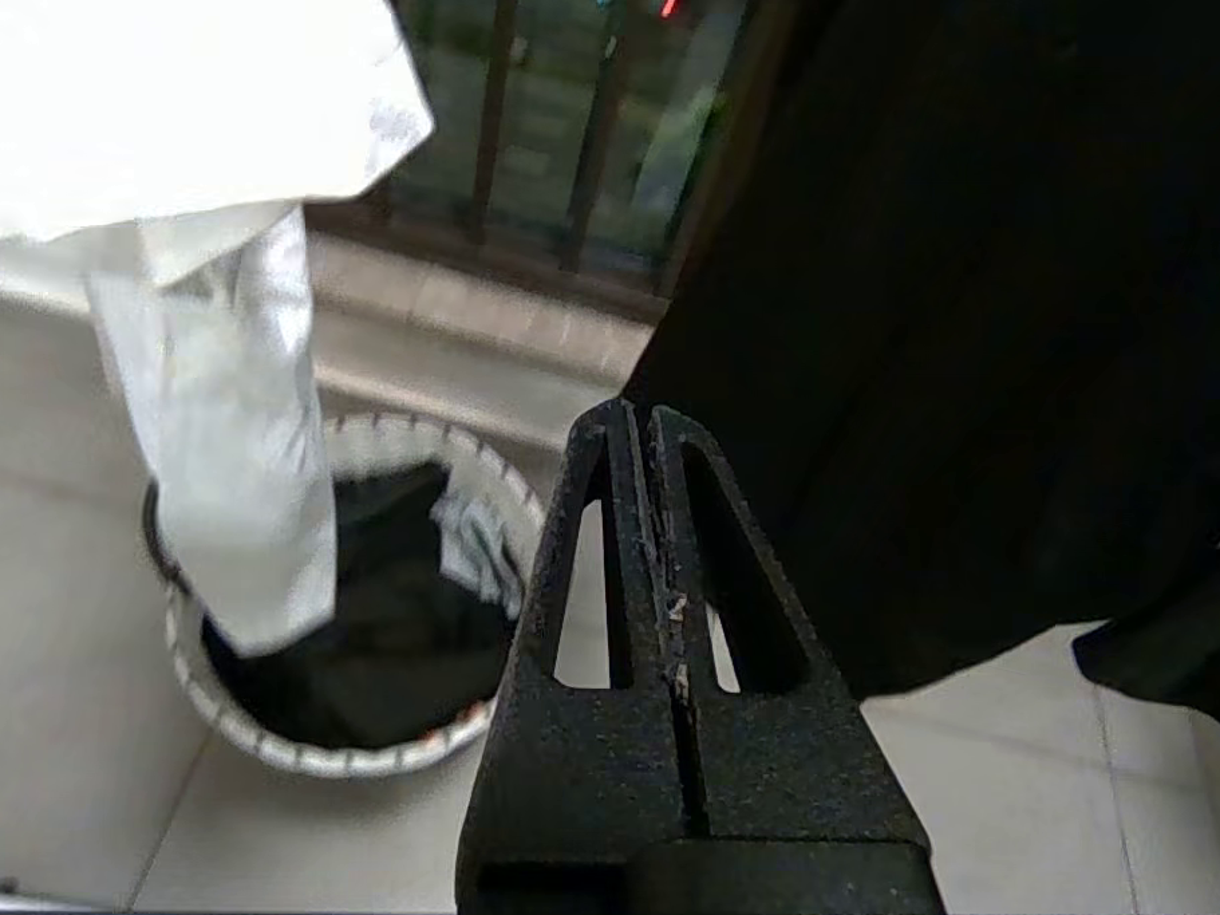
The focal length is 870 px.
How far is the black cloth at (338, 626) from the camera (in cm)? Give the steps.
Real span: about 23.4 cm
Edge pixels: (220, 677), (449, 579)
Span in pixels = sqrt((449 - 220)^2 + (677 - 579)^2) = 249 px
Distance from the camera = focal length * real span / span in pixels = 870 * 23.4 / 249 = 81.8 cm
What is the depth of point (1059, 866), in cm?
110.0
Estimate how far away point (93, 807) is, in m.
0.98
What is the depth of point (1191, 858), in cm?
112.3
